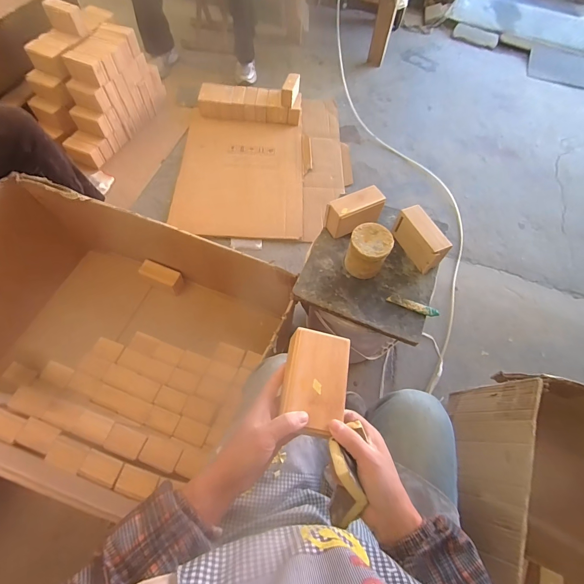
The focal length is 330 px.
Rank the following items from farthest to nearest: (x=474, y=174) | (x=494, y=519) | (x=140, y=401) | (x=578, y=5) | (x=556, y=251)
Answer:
(x=578, y=5), (x=474, y=174), (x=556, y=251), (x=140, y=401), (x=494, y=519)

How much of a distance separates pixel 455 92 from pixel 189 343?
1569 mm

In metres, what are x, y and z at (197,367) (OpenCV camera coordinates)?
(-0.250, 0.198, 0.860)

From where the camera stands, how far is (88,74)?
113.1 centimetres

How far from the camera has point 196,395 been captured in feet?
2.709

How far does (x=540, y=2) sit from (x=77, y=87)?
7.141 ft

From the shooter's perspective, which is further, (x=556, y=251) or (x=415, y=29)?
(x=415, y=29)

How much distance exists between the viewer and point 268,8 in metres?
1.603

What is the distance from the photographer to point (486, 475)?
0.600 meters

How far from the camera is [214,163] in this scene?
131.8 centimetres

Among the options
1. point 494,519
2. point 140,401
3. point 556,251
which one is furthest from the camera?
point 556,251

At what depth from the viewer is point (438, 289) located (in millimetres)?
1052

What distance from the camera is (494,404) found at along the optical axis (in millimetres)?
669

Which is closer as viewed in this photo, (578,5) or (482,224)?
(482,224)

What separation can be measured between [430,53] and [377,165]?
2.724 ft

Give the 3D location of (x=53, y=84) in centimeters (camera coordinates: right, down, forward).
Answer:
(-86.3, -75.3, 118.1)

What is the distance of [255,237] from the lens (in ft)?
3.866

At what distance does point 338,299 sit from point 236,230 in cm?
64.5

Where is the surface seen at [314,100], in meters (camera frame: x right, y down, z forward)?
(0.101, -0.869, 1.477)

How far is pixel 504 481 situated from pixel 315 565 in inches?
19.17

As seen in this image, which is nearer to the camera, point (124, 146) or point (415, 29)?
point (124, 146)

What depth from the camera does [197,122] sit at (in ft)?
4.512

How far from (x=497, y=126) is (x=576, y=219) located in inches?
20.35
